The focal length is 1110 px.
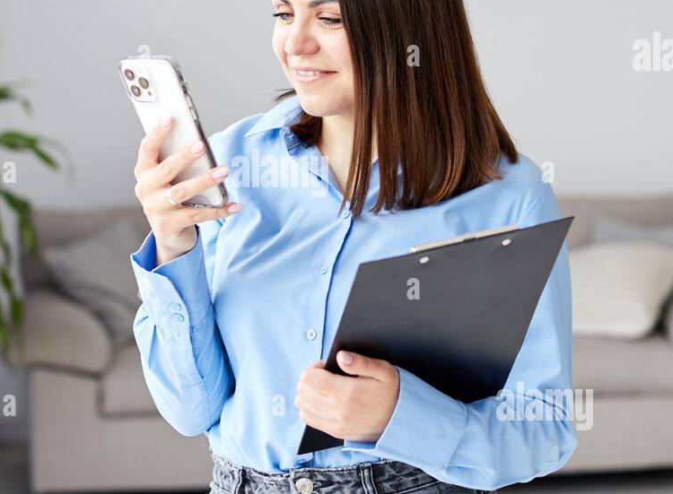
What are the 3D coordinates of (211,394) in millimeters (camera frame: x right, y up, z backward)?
(-105, -124, -934)

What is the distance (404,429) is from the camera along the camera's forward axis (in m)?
0.84

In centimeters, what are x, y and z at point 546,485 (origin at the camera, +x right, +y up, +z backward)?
(60, -68, -323)

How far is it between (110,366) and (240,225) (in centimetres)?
207

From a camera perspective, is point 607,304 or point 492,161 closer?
point 492,161

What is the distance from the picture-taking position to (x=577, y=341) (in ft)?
10.4

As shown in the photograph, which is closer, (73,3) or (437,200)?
(437,200)

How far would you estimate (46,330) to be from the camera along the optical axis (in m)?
2.88

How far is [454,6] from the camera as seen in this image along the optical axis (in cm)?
91

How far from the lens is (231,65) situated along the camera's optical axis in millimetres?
3663

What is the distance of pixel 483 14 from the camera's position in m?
3.76

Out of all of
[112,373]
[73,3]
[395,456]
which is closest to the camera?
[395,456]

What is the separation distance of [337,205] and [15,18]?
2.92m

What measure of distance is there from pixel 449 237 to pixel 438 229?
2 cm

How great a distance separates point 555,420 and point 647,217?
112 inches

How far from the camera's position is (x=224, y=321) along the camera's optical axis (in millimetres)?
937

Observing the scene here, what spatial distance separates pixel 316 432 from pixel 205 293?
147 millimetres

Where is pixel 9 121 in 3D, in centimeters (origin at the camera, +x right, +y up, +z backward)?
(-108, 42, -363)

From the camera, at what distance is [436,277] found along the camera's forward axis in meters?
0.81

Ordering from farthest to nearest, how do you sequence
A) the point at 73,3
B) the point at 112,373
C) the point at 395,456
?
the point at 73,3, the point at 112,373, the point at 395,456

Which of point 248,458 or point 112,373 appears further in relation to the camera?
point 112,373

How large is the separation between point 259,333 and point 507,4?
304cm

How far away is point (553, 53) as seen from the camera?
3.78 meters
